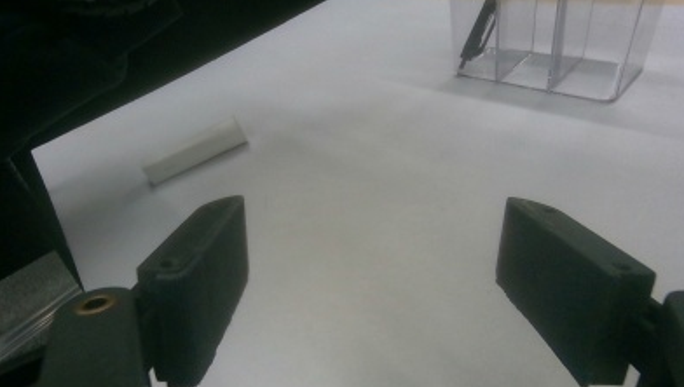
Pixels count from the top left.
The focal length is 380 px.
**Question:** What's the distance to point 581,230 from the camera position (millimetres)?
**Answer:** The camera is 81 mm from point 581,230.

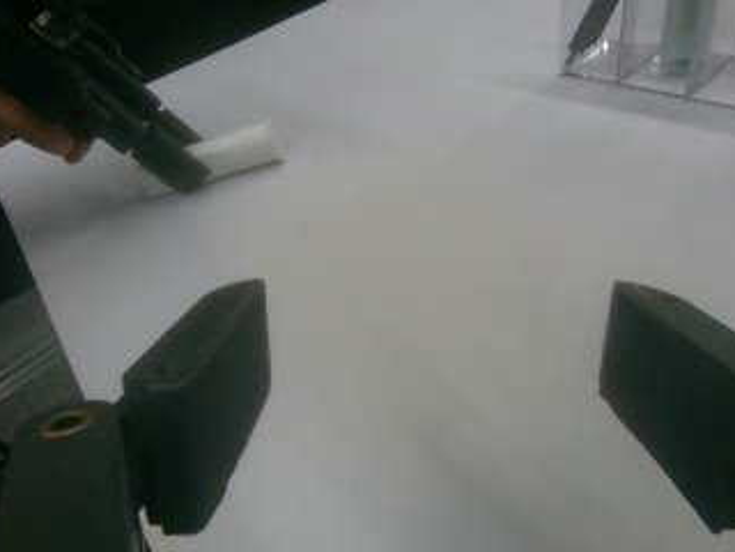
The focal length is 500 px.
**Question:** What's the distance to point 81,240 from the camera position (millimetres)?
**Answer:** The camera is 307 mm from point 81,240.

